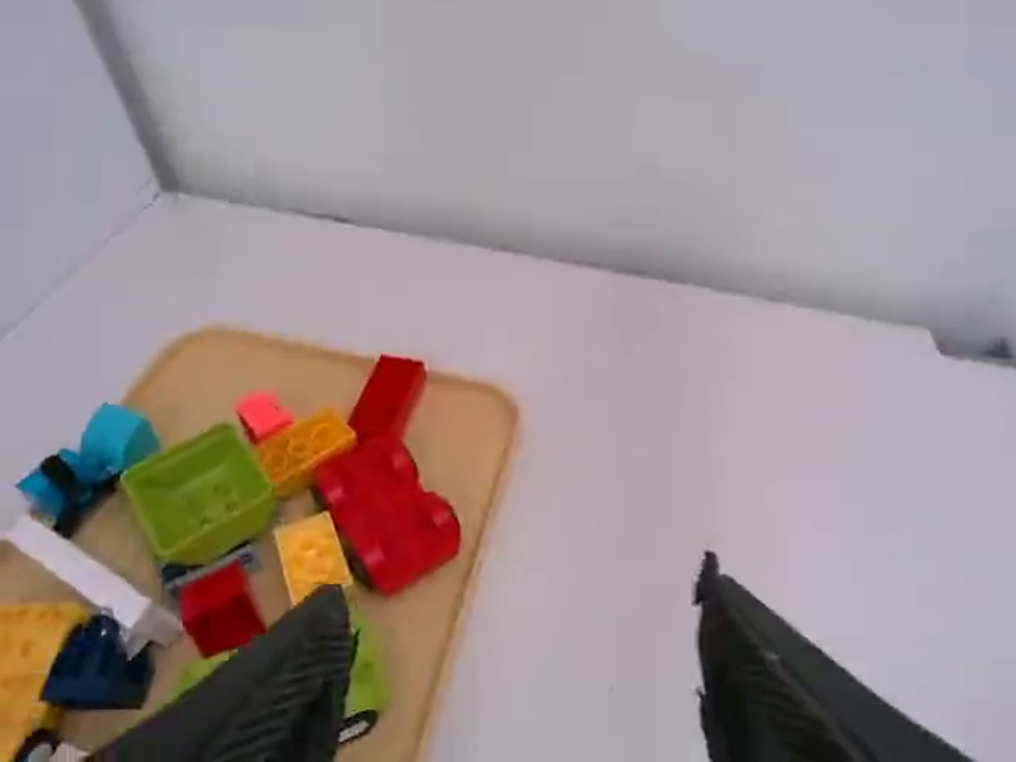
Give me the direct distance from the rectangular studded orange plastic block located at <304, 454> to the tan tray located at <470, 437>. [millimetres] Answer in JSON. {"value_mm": 108}
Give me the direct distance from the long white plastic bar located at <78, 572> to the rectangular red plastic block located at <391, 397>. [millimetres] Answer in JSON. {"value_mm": 194}
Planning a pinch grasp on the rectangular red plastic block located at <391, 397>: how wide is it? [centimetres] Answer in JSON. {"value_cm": 4}
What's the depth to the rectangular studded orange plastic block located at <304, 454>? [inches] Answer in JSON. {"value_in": 15}
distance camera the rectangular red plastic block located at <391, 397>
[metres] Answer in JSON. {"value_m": 0.42}
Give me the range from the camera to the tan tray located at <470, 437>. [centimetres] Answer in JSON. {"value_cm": 42}
